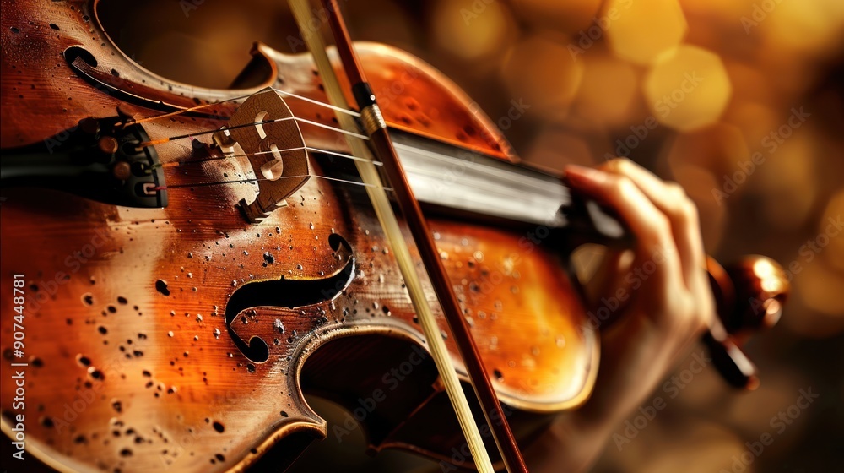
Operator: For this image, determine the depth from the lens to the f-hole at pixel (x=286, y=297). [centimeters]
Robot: Around 26.6 cm
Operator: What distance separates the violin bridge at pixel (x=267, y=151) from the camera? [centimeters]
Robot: Around 26.2 cm
